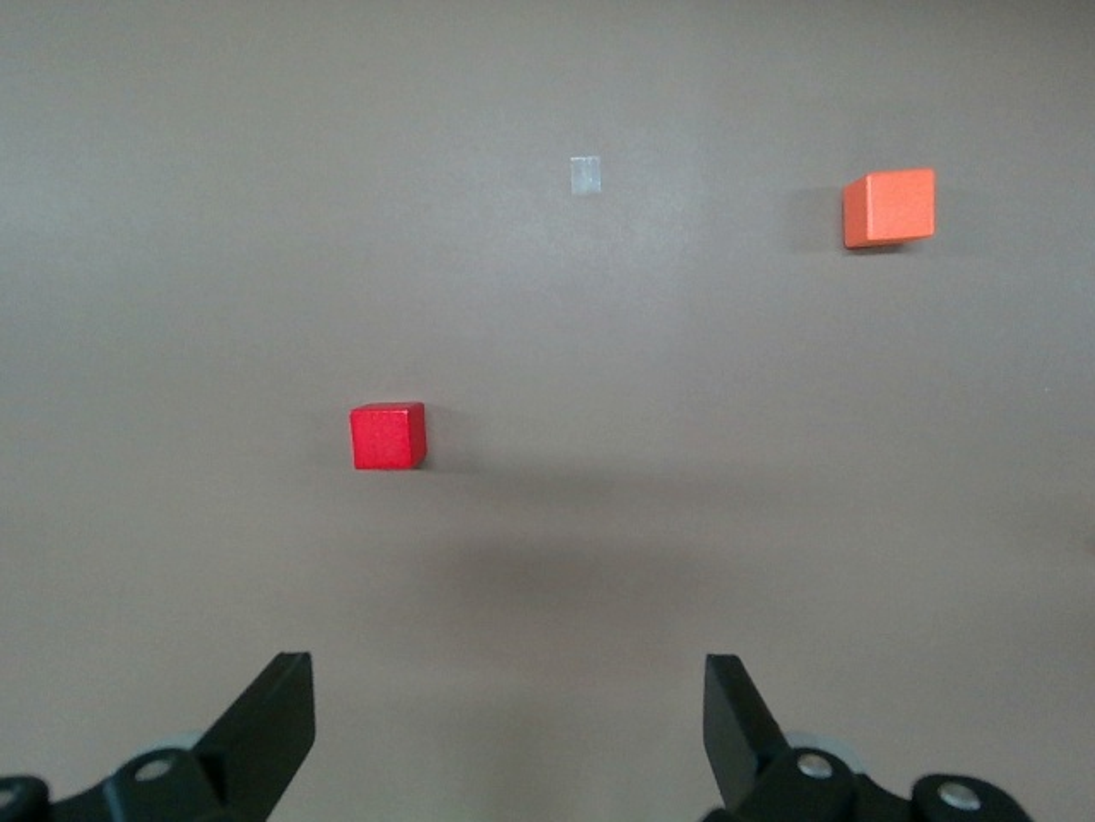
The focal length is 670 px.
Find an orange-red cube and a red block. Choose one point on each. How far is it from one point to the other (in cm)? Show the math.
Orange-red cube: pixel (890, 208), depth ≈ 50.2 cm
Red block: pixel (387, 437), depth ≈ 53.5 cm
Gap in the image plane ≈ 42.8 cm
Depth gap = 53.5 - 50.2 = 3.3 cm
Total distance = √(gap in the image plane² + depth gap²) = √(42.8² + 3.3²) = 42.9 cm
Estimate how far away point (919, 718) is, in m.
0.594
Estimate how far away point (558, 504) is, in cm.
58.7
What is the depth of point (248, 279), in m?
0.575
